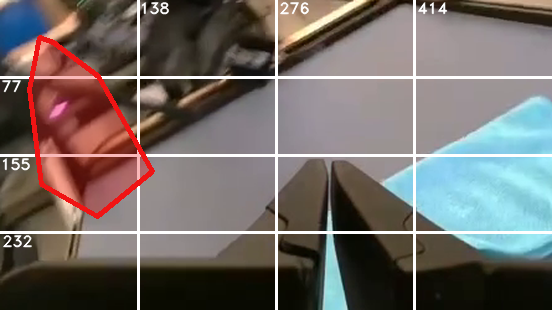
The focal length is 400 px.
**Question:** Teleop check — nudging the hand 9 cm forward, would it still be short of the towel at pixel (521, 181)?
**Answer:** yes

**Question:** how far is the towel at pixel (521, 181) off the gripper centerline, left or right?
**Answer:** right: 20.1 cm

